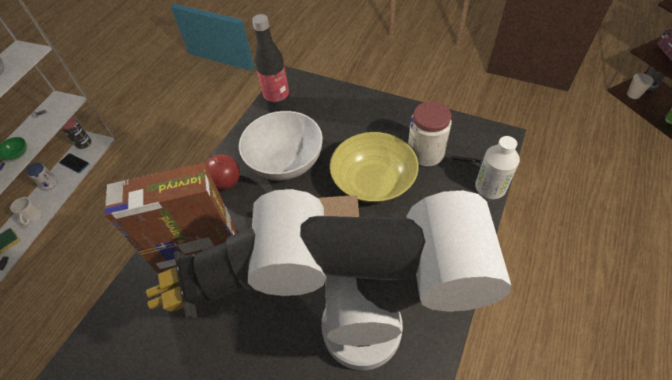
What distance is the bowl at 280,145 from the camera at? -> around 3.2 feet
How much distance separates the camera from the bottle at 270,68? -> around 3.0 feet
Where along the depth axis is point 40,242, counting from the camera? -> around 6.1 feet
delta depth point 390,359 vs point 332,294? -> around 0.4 feet
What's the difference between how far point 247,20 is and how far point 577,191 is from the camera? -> around 2.8 feet
